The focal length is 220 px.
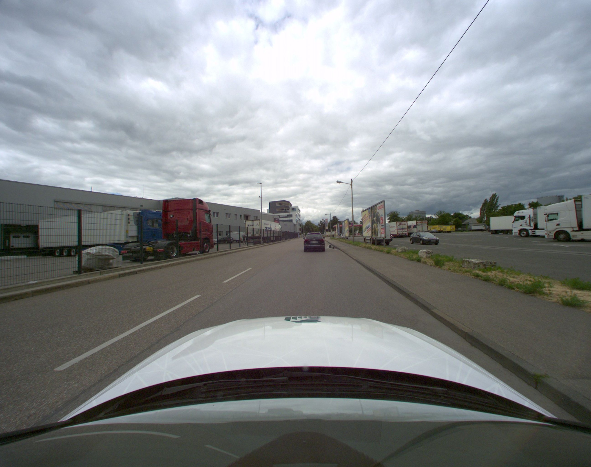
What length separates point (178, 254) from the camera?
12.5 m

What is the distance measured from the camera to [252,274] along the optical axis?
8567 millimetres

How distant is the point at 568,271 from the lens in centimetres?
705

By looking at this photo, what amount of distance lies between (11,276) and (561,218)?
1506 inches

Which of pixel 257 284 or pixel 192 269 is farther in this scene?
pixel 192 269

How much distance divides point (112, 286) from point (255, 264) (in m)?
5.72

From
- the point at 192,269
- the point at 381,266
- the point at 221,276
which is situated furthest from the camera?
the point at 192,269

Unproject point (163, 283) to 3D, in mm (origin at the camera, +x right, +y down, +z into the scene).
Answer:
(-4292, 1604, 6970)

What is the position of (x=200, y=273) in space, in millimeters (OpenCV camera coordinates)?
(-3933, 1631, 8784)

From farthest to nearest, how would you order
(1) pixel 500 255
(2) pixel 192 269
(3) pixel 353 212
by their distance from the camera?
(3) pixel 353 212 > (1) pixel 500 255 > (2) pixel 192 269

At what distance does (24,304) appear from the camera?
191 inches

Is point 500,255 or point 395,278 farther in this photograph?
point 500,255

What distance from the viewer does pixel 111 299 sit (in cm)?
527

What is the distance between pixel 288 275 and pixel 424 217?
176 feet

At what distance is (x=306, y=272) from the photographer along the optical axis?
8.72 m

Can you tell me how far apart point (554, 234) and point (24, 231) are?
2488 inches

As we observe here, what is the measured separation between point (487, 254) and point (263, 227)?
3073 cm

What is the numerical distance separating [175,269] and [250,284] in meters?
5.08

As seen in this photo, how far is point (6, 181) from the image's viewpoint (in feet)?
96.6

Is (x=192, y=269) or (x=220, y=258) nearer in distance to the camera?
(x=192, y=269)

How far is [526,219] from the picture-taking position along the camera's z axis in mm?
30560

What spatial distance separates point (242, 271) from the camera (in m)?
9.19

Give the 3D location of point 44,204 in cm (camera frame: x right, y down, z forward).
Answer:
(-3745, -405, 3250)
